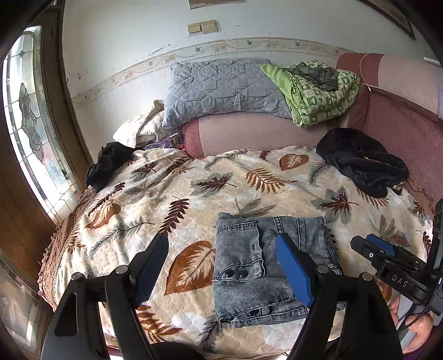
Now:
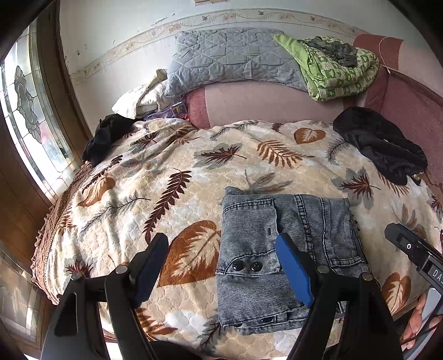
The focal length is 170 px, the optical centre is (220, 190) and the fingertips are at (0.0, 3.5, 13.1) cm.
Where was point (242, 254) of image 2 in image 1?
[232, 265]
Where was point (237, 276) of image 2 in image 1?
[229, 281]
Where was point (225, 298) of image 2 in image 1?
[220, 298]
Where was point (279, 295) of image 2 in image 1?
[260, 292]
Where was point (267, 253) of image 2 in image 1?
[252, 263]
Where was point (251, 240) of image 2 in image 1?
[239, 254]
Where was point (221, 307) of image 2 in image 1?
[217, 305]
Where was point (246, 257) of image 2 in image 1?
[235, 267]
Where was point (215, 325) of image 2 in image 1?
[213, 323]
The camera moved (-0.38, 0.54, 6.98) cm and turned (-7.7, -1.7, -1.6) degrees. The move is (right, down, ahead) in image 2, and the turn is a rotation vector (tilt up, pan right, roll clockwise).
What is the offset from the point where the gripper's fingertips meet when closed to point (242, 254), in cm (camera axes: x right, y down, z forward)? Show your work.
Same point in image 1: (232, 265)
Lens distortion: too large to triangulate
Depth: about 20.9 cm
Right of the camera: about 2.9 cm
Down from the camera: about 8.3 cm
From the fingertips = (right, down, depth) - fingertips = (2.9, 8.3, 20.9) - (0.0, 3.5, 13.1) = (2.9, 4.8, 7.8) cm
Between the fingers? no
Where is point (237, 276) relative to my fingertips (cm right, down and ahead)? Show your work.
Same point in image 1: (229, 281)
Lens distortion: too large to triangulate
Depth: about 19.2 cm
Right of the camera: about 2.1 cm
Down from the camera: about 10.6 cm
From the fingertips = (right, down, depth) - fingertips = (2.1, 10.6, 19.2) - (0.0, 3.5, 13.1) = (2.1, 7.1, 6.1) cm
Between the fingers? no
